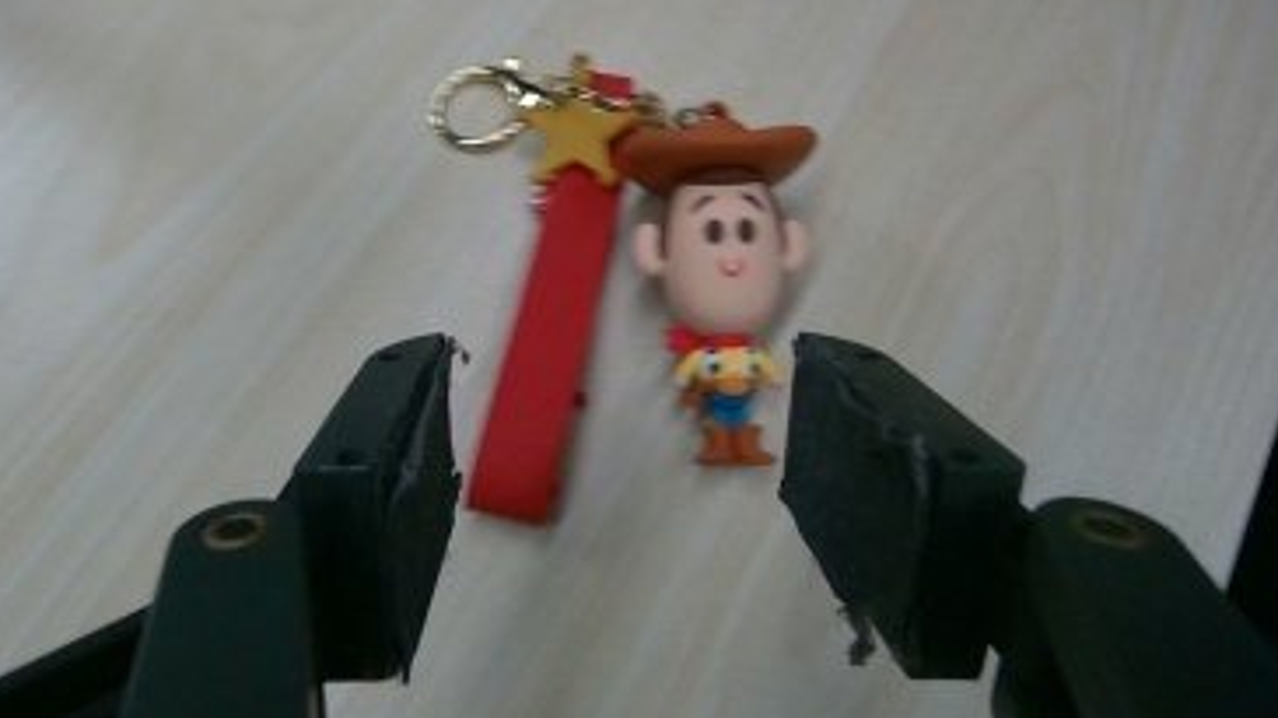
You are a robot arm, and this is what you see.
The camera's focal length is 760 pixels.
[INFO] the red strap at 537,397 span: 77 millimeters
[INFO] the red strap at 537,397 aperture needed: 16 millimeters
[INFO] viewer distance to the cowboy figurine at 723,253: 147 millimeters
